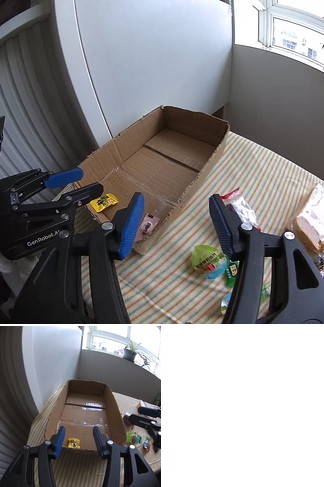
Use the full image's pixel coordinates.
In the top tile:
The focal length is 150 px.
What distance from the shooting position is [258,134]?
66.1cm

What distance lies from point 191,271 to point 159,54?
1.426ft

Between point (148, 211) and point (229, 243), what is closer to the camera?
point (229, 243)

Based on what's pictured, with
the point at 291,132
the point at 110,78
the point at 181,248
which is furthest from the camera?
the point at 291,132

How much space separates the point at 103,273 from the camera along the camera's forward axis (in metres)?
0.047

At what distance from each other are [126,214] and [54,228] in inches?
2.46

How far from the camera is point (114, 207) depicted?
233mm

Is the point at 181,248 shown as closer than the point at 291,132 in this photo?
Yes

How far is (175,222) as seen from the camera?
21.0cm

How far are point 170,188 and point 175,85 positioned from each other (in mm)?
304

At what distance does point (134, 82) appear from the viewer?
31.1 cm

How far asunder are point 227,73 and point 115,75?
20.74 inches

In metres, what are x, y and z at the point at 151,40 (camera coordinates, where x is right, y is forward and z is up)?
(-0.032, 0.273, 0.278)

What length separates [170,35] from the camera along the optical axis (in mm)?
293

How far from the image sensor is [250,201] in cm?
21.0

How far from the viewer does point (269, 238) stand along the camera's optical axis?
5.8 cm

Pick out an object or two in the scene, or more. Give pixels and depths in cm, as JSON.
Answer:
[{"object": "cloth", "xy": [261, 169], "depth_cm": 24.6}]

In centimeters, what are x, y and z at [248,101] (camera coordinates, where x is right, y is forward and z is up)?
(40.4, 60.1, 28.8)
